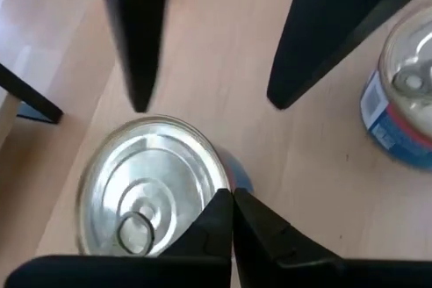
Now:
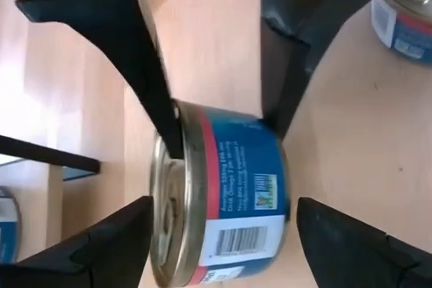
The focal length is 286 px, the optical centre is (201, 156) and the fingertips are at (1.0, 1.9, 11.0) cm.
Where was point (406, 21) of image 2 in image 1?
[392, 113]
